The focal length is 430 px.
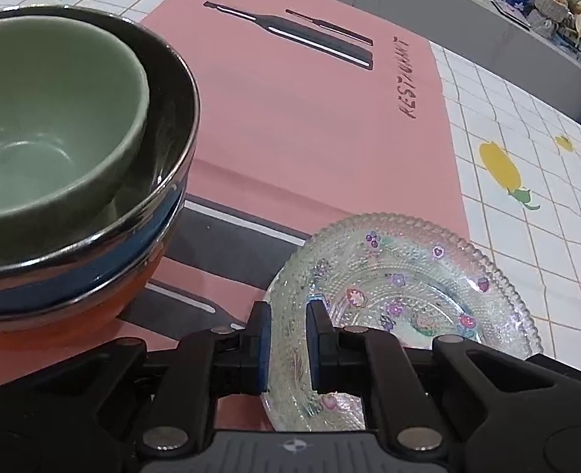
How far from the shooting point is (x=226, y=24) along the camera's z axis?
0.351 metres

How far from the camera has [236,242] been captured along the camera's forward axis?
21.8 cm

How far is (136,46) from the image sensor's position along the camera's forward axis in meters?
0.138

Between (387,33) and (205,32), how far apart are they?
9.13 inches

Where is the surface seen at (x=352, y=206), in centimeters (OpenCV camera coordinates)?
(3.8, -1.8, 26.0)

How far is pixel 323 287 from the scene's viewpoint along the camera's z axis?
0.187 meters

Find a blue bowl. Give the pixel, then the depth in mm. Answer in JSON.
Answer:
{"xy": [140, 244], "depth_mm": 115}

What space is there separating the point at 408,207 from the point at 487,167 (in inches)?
4.80

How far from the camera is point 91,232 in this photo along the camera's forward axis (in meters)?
0.101

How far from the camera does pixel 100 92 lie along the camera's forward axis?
0.452 feet

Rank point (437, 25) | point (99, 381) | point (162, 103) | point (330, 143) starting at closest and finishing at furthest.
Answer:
point (99, 381), point (162, 103), point (330, 143), point (437, 25)

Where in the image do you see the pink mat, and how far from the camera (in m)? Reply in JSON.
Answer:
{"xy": [309, 145], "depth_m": 0.283}

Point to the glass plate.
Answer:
(398, 291)

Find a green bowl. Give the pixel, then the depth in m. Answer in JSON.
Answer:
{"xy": [7, 133], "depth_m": 0.141}

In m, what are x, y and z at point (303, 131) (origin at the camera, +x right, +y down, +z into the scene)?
(0.009, -0.071, 0.289)

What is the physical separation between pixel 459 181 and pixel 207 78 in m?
0.205

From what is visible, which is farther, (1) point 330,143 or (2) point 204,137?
(1) point 330,143

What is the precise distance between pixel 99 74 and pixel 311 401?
5.59 inches

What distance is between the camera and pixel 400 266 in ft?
0.682

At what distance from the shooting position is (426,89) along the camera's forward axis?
1.291ft

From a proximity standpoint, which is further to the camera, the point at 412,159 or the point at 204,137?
the point at 412,159
